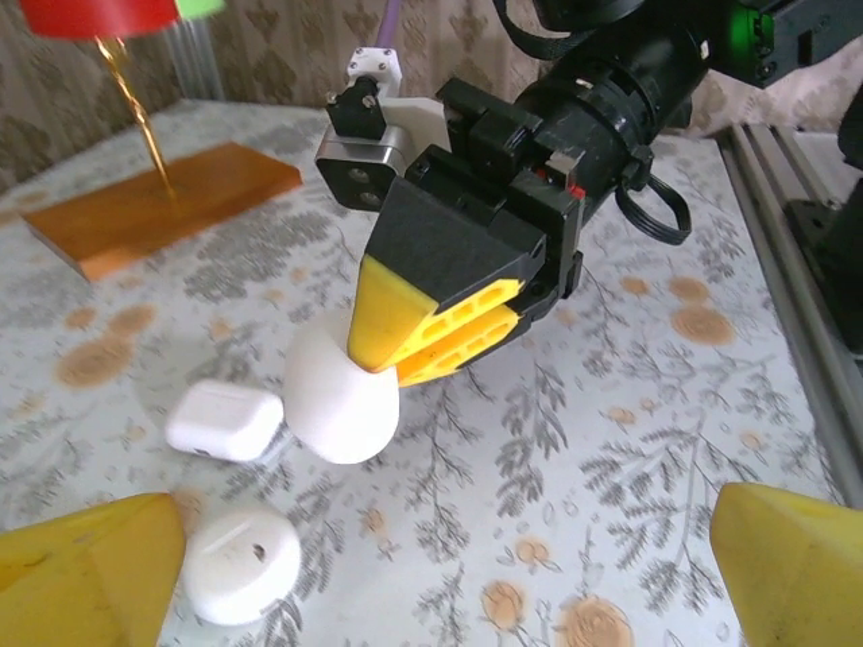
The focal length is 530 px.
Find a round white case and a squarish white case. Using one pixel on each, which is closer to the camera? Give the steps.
Round white case: at (244, 568), depth ~ 21.2 cm
Squarish white case: at (223, 422), depth ~ 27.1 cm
Depths: 21.2 < 27.1
Closer: round white case
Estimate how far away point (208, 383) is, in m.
0.291
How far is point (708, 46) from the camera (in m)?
0.229
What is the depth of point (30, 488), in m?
0.266
